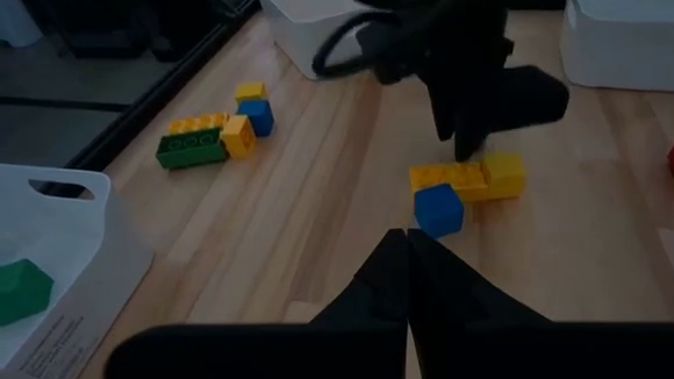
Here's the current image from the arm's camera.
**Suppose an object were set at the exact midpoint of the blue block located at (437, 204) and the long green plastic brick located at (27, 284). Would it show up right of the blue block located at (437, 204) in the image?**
no

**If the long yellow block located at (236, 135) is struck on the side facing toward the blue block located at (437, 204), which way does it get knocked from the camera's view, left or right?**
left

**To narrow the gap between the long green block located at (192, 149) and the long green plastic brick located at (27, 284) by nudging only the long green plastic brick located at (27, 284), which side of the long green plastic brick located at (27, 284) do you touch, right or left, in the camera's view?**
left

